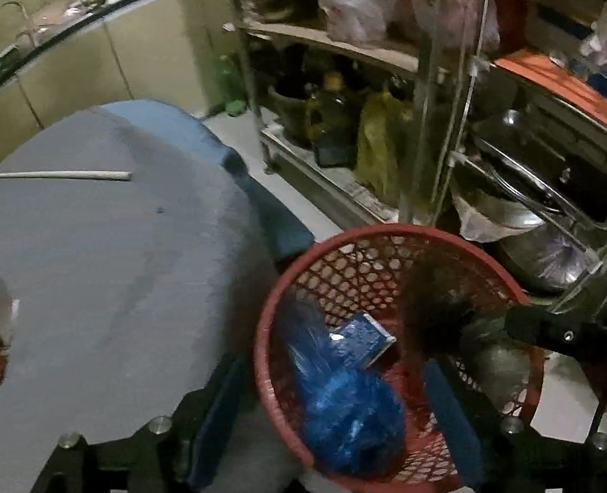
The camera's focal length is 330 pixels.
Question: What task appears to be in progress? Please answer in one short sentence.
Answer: The gripper appears to be placing items into, or taking them out of, a plastic container.

Question: From the camera's point of view, is the red basket at (334, 249) or the rack at (442, 120) farther away?
Answer: I'd go with the rack.

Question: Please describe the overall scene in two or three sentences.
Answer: A gripper is positioned above a red perforated plastic basket that holds a blue plastic bag and other items. To the left is a surface covered in grey material with a thin white stick lying on it. Metal shelving in the background holds bottles, bags, and metal cookware.

Question: Work out how far pixel (407, 65) is from the camera's viewpoint.
Answer: That's 46.9 cm.

Question: What's the distance from my viewpoint to the table at (118, 255)?
Answer: Estimated at 26.3 cm.

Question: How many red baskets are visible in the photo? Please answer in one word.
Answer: One

